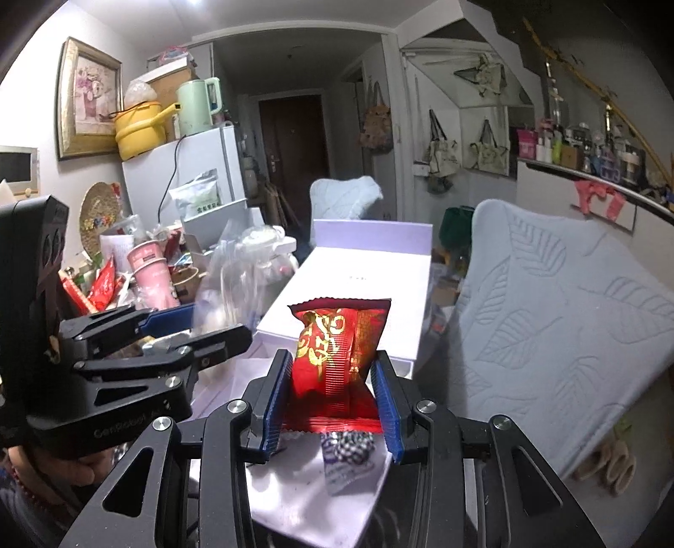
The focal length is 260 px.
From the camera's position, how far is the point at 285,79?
7.673 feet

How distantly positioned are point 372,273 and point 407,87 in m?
1.81

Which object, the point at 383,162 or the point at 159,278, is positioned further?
the point at 383,162

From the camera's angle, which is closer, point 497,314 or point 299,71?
point 497,314

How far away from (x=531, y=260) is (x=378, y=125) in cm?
195.2

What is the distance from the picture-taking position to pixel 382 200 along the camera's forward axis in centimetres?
49.0

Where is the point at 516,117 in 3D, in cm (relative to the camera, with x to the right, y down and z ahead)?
(168.1, -155.1, 153.2)

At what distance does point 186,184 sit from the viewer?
571 mm

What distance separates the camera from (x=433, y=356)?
51.1 cm

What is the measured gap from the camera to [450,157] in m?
1.70

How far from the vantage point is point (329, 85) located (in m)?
2.83

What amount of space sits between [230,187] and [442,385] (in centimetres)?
96.9

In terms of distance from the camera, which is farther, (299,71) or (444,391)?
(299,71)

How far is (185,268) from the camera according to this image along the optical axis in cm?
57.1

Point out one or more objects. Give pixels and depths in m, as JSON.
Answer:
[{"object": "red packet", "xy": [337, 350], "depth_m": 0.106}]

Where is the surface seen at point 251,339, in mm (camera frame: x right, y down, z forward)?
(-50, 32, 154)

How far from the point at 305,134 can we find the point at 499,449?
3.98 meters

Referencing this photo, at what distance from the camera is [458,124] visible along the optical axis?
64.15 inches
